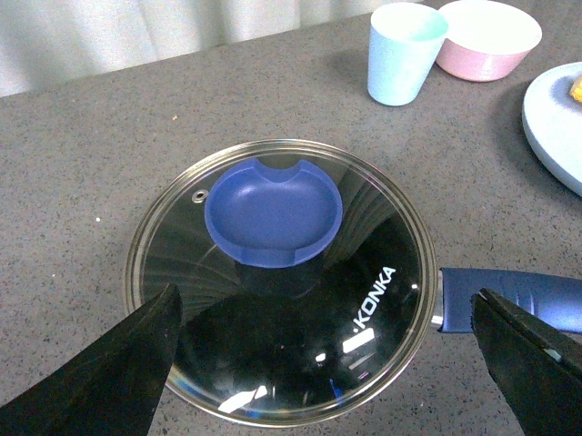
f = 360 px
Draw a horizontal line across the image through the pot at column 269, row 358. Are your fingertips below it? No.
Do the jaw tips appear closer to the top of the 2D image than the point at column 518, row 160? No.
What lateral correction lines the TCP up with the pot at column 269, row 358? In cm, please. Left: 1.9 centimeters.
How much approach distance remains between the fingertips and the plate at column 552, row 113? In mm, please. 308 millimeters.
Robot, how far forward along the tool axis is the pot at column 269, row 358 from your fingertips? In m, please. 0.038 meters.
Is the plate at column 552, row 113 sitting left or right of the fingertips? Right.
